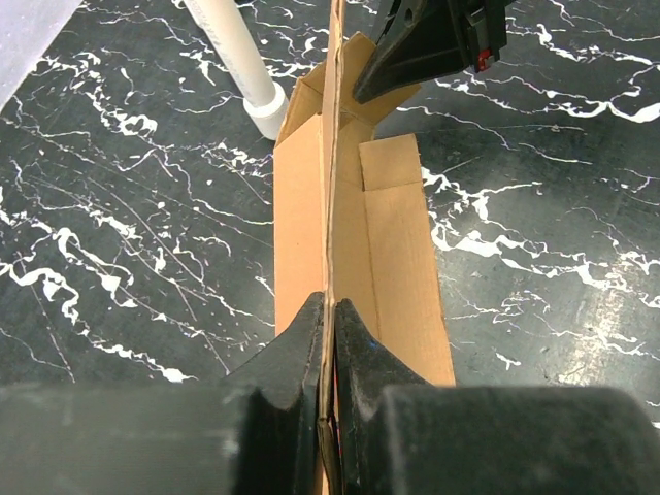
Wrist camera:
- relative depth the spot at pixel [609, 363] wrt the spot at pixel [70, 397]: 24.8 cm
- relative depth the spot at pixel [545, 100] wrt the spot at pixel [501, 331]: 4.8 cm
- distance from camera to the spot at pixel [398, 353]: 30.8 cm
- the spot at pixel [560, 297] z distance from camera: 30.1 cm
